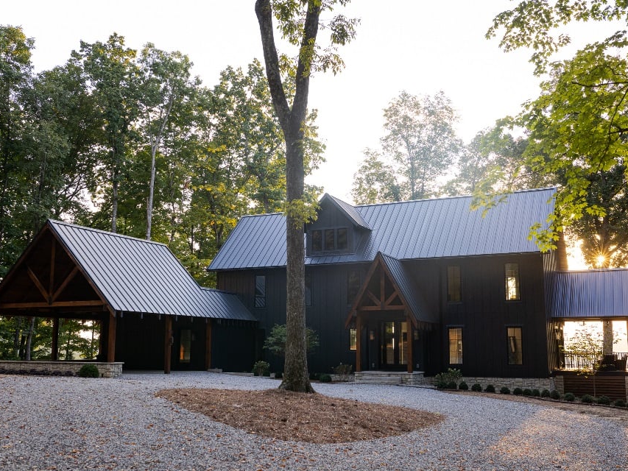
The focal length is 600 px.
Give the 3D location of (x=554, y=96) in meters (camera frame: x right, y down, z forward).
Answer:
(4.19, -2.42, 10.43)

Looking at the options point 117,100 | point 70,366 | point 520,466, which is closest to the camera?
point 520,466

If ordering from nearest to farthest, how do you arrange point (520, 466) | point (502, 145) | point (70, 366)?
point (520, 466) < point (502, 145) < point (70, 366)

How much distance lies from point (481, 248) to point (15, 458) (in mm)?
19183

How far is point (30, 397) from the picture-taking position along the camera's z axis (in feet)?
37.9

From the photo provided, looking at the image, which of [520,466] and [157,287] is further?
[157,287]

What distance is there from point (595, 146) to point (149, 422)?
900 centimetres

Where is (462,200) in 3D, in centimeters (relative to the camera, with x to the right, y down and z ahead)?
(669, -157, 2700)

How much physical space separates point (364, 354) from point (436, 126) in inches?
840

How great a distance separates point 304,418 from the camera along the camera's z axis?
11183 millimetres

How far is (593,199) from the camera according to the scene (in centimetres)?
3151

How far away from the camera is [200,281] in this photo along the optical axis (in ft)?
119

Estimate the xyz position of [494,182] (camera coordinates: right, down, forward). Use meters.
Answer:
(3.76, -1.11, 12.49)

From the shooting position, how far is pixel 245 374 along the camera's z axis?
23879mm

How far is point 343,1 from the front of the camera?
1507 cm

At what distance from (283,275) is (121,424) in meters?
17.9

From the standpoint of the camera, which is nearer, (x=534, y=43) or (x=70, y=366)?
(x=534, y=43)

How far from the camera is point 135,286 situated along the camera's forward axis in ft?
67.0

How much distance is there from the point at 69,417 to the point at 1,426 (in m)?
1.06

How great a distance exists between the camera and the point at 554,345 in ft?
79.5

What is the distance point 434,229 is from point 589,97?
15.7 meters

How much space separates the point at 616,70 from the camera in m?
10.1

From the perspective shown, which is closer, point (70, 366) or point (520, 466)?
point (520, 466)
